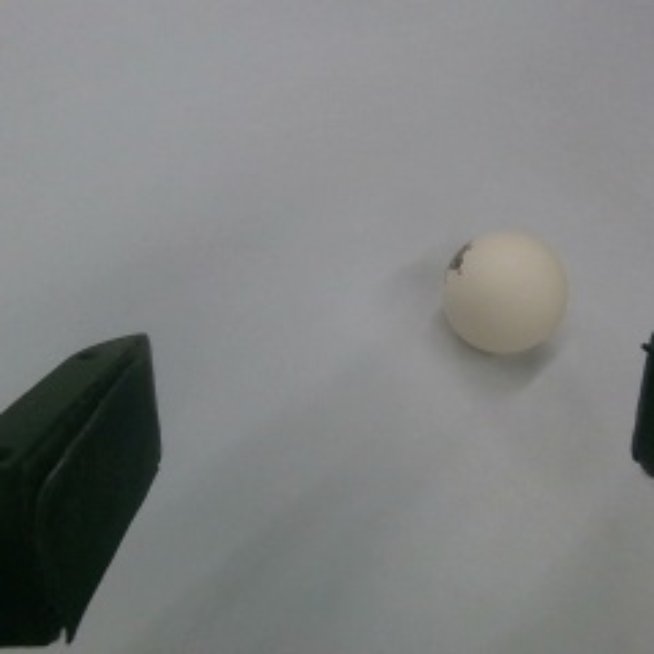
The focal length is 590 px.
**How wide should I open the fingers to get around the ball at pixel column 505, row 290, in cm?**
Approximately 3.9 centimetres

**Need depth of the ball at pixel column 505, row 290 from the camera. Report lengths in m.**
Approximately 0.179 metres

